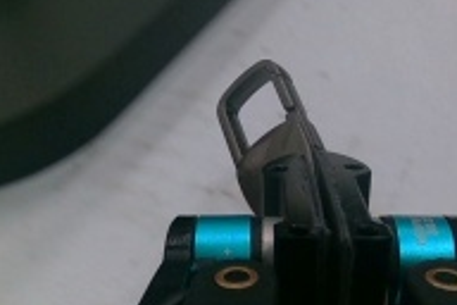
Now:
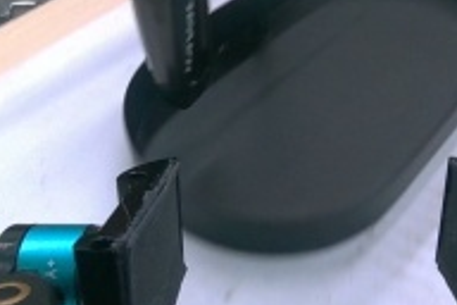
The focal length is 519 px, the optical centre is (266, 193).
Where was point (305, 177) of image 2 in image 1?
[24, 103]
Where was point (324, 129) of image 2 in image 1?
[57, 50]
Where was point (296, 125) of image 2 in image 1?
[25, 50]
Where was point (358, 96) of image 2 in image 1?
[104, 10]
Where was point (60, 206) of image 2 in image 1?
out of view
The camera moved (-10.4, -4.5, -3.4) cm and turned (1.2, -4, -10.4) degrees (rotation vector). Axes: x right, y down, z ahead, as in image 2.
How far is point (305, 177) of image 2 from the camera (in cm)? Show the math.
Match in image 1: (24, 103)
Lens distortion: small
Corrected for the turn = (24, 103) rotated by (-1.2, 4, 10.4) degrees = (86, 79)
Shift in x = 86 - 305 = -219 px
Pixels from centre = 86 - 266 = -180 px
Depth = (focal length * move right - pixels from centre * move ahead) / shift = (519 * (-10.4) - (-180) * (-3.4)) / (-219) = (-5397.6 - 612) / (-219) = -6009.6 / (-219) = 27.4 cm
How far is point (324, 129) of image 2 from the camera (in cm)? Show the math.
Match in image 1: (57, 50)
Lens distortion: small
Corrected for the turn = (57, 50) rotated by (-1.2, 4, 10.4) degrees = (126, 34)
Shift in x = 126 - 324 = -198 px
Pixels from centre = 126 - 266 = -140 px
Depth = (focal length * move right - pixels from centre * move ahead) / shift = (519 * (-10.4) - (-140) * (-3.4)) / (-198) = (-5397.6 - 476) / (-198) = -5873.6 / (-198) = 29.7 cm
